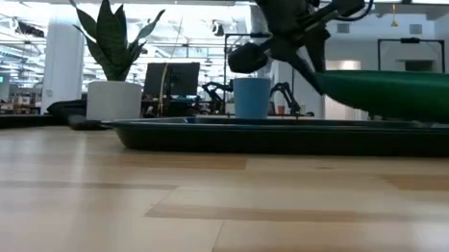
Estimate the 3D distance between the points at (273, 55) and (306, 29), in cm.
5.3
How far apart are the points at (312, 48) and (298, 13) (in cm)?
4.5
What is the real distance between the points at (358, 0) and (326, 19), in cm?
4.9
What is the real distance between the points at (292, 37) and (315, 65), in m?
0.05
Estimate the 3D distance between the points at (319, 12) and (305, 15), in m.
0.02
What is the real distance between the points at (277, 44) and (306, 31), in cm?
3.9
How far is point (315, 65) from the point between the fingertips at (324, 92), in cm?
3.8
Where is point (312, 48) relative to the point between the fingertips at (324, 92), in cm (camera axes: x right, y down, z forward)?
-1.8, -5.3, -1.9
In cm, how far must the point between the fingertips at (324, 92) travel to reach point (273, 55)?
7.9
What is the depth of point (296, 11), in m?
0.37
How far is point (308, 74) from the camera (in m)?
0.38
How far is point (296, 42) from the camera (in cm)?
47.1
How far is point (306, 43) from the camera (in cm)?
37.1
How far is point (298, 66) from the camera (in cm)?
38.2
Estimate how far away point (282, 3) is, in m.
0.38
